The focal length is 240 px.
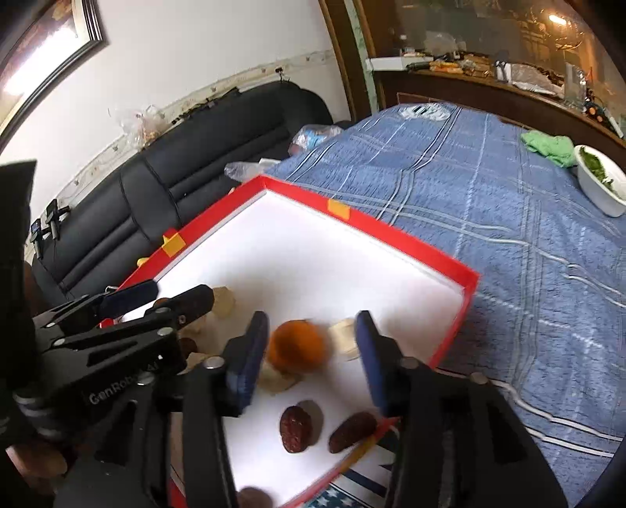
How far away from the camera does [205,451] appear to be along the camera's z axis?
0.039 metres

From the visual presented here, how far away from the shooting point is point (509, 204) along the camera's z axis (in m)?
0.179

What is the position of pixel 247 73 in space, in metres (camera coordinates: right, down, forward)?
(-0.321, -0.949, 0.944)

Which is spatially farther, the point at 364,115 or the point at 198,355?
the point at 364,115

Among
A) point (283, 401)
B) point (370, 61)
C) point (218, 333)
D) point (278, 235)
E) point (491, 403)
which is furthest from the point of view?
point (370, 61)

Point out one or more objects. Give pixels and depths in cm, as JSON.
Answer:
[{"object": "orange", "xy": [298, 346], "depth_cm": 12.7}]

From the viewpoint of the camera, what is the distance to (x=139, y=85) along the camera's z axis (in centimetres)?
68.7

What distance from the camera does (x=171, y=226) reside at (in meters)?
0.859

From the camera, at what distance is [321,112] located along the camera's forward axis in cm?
104.2

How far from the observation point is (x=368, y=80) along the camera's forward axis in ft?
3.297

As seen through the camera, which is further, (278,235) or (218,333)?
(278,235)

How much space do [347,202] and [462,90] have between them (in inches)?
27.72

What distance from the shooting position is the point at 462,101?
1.801 ft

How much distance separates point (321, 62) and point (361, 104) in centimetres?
37.8

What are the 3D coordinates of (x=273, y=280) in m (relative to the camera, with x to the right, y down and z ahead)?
(-0.030, 0.019, 0.197)

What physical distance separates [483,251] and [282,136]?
3.406 feet

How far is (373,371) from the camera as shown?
0.078 metres

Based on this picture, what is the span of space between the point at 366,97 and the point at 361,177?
1.154 metres
